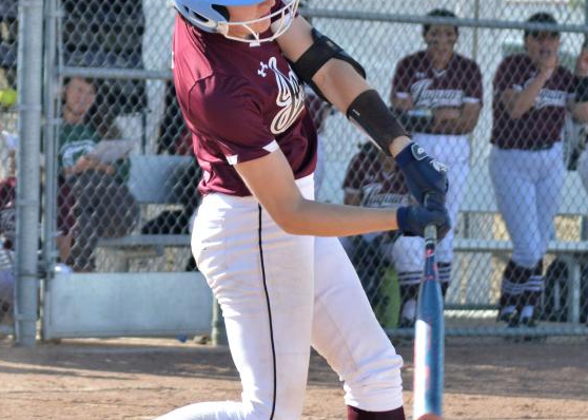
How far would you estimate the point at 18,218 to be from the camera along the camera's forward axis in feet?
54.8

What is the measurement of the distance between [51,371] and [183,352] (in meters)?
1.83

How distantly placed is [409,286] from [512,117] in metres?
1.36

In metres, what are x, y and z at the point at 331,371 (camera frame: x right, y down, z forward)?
(0.22, 0.94, 16.02)

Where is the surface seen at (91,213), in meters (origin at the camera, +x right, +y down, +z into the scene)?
(-1.28, 0.02, 17.44)

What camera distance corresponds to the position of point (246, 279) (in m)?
7.25

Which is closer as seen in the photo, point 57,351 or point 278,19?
point 278,19

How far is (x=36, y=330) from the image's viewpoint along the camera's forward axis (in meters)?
17.2

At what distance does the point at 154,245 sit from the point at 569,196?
4.90m

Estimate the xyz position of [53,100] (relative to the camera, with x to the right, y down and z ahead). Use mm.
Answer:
(-1464, -663, 16842)

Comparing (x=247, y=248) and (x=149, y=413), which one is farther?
(x=149, y=413)

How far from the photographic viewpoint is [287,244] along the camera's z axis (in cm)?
721

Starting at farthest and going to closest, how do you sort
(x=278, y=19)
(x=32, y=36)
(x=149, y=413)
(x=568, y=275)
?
(x=568, y=275)
(x=32, y=36)
(x=149, y=413)
(x=278, y=19)

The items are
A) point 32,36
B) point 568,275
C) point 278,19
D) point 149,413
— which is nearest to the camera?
point 278,19

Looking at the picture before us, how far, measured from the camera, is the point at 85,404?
44.2ft

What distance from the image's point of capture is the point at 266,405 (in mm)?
7167

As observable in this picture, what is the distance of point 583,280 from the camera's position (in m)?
20.2

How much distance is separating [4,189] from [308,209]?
35.5ft

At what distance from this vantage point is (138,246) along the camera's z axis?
17972 mm

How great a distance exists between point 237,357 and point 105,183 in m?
10.0

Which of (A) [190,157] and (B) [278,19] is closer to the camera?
(B) [278,19]

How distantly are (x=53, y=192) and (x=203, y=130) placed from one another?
9.90m

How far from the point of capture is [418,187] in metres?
6.96
